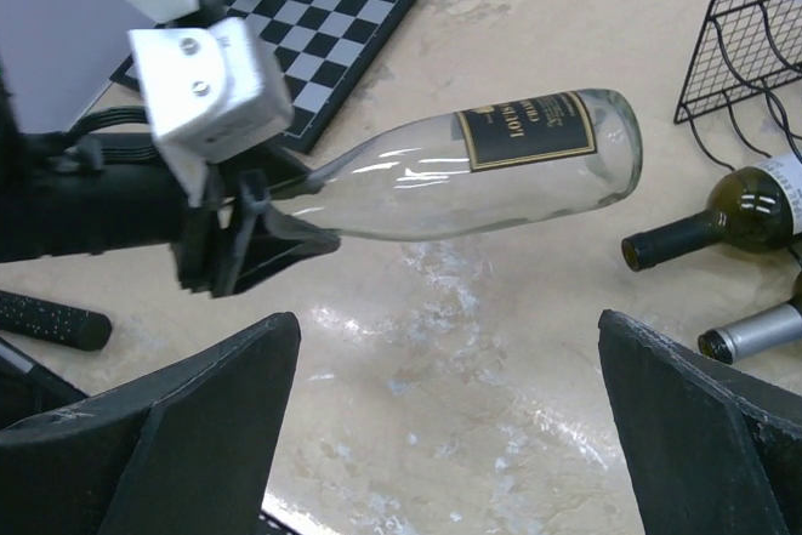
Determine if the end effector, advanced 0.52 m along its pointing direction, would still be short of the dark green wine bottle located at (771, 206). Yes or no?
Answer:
no
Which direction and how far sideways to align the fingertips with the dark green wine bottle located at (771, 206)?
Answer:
That's 24.9 cm to the right.
